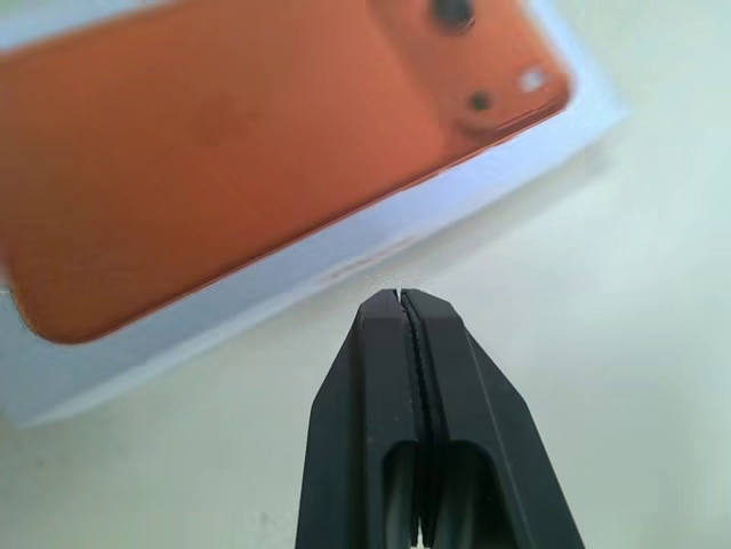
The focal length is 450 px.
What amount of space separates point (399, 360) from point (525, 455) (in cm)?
2.1

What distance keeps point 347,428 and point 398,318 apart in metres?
0.023

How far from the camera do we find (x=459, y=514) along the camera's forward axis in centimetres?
6.1

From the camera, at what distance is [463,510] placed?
0.199 feet

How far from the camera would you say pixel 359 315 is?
0.082 metres

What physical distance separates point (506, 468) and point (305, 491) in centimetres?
2.5

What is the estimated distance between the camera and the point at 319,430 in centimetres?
6.4

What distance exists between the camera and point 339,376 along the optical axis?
7.1cm

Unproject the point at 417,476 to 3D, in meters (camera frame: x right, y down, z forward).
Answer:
(0.008, 0.028, 0.061)

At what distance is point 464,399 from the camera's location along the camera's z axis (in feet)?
0.206

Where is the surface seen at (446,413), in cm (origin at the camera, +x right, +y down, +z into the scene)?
(1.2, 1.9, 6.0)

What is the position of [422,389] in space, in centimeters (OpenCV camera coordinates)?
(0.9, 1.7, 6.7)

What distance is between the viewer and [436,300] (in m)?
0.086

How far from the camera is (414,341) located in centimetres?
7.5

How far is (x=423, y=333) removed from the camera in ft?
0.244
